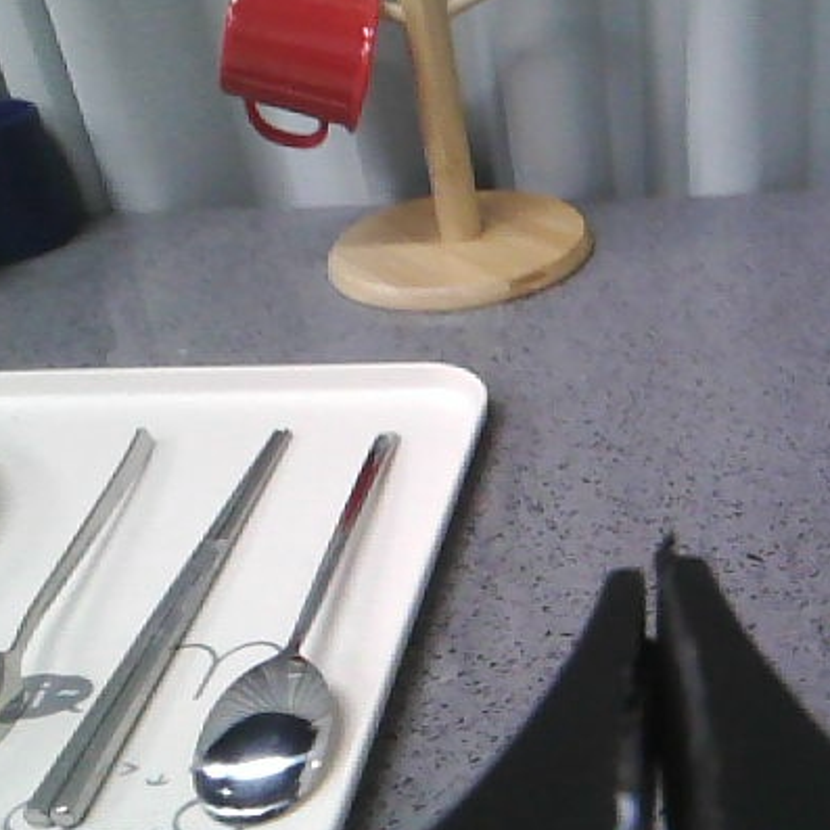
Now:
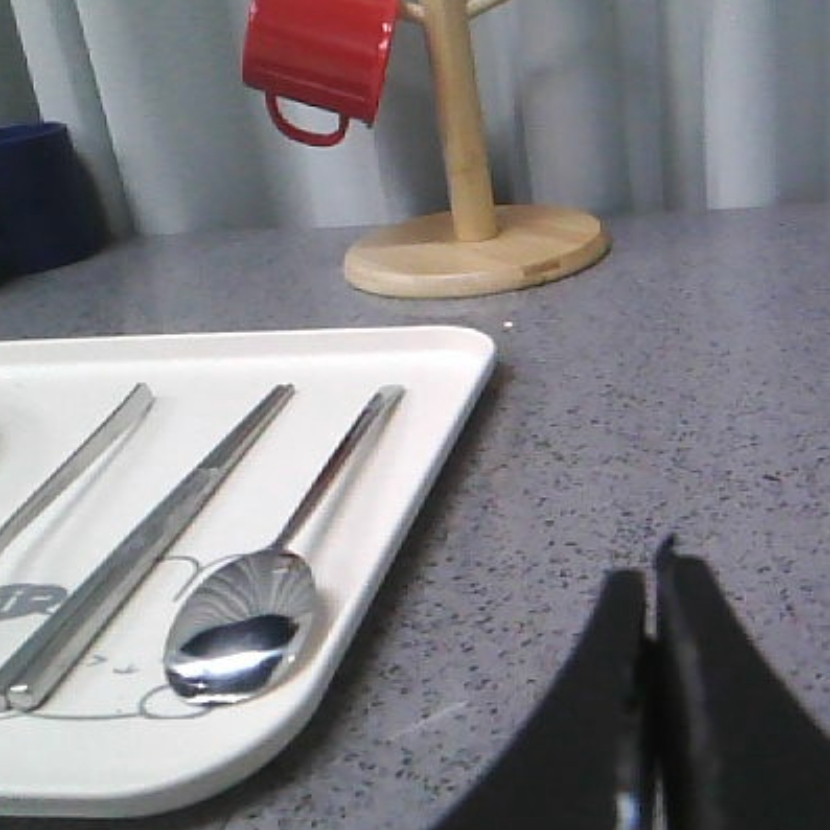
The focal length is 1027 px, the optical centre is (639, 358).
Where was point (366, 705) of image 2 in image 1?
[383, 824]
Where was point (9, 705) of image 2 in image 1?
[51, 823]
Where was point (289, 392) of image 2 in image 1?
[287, 437]
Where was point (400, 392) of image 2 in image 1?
[396, 441]
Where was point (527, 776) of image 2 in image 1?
on the gripper
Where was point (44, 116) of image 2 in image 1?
[11, 90]
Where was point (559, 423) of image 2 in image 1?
[551, 481]
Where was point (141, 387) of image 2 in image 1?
[141, 434]
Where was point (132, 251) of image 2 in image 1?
[112, 237]
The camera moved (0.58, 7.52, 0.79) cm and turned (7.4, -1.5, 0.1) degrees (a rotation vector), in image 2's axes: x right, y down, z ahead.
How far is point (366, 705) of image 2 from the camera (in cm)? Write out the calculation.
Same point in image 1: (383, 824)
Lens distortion: small
Without the rotation = (383, 824) rotated by (-7.4, 1.5, -0.1) degrees = (395, 992)
Disparity in y = 992 - 705 = 287 px
Pixels from centre = 992 - 358 = 634 px
Depth = (focal length * move down - pixels from centre * move ahead) / disparity = (1027 * 7.52 - 634 * 0.79) / 287 = (7723.04 - 500.86) / 287 = 7222.18 / 287 = 25.2 cm
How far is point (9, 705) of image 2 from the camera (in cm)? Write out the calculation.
Same point in image 1: (51, 823)
Lens distortion: small
Without the rotation = (51, 823) rotated by (-7.4, 1.5, -0.1) degrees = (47, 986)
Disparity in y = 986 - 705 = 281 px
Pixels from centre = 986 - 358 = 628 px
Depth = (focal length * move down - pixels from centre * move ahead) / disparity = (1027 * 7.52 - 628 * 0.79) / 281 = (7723.04 - 496.12) / 281 = 7226.92 / 281 = 25.7 cm
